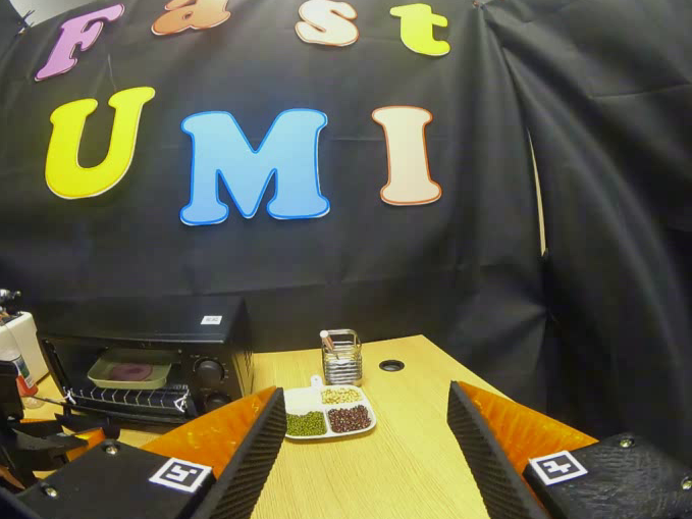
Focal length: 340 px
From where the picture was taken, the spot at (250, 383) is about five hundred seven millimetres away.
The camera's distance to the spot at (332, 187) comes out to six hundred seventy-nine millimetres.
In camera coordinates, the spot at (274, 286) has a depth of six hundred seventy-three millimetres.
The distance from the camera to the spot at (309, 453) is three hundred eighty-three millimetres.
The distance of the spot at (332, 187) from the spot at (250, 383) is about four hundred seventy-one millimetres.
